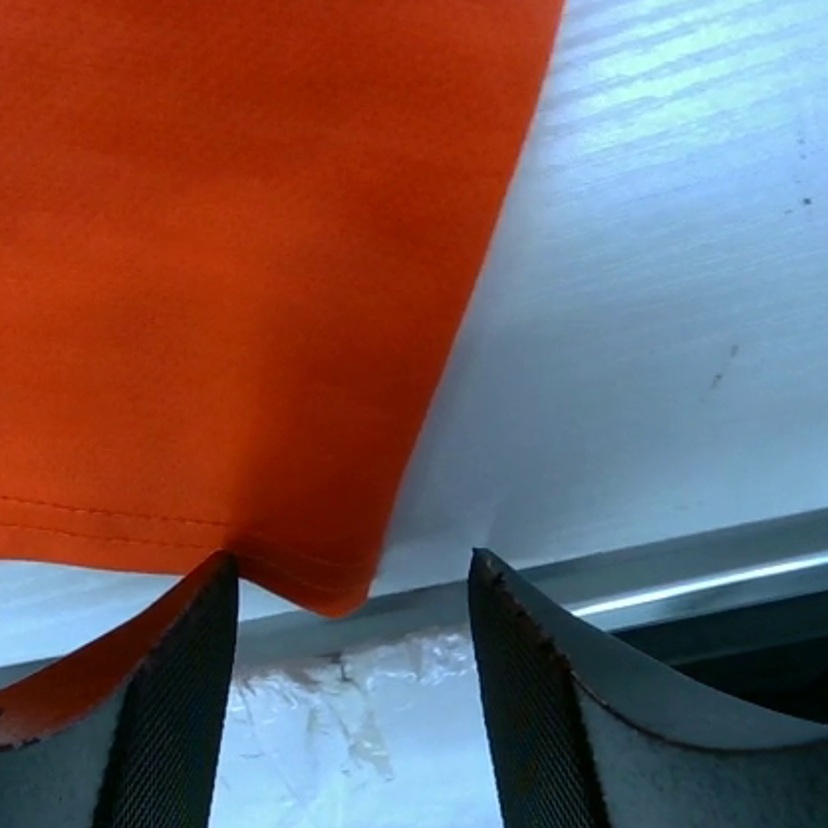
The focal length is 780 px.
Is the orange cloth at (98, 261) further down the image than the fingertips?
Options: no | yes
no
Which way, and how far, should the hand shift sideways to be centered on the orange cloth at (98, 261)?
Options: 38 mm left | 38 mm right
38 mm left
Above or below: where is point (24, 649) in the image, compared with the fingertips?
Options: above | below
below
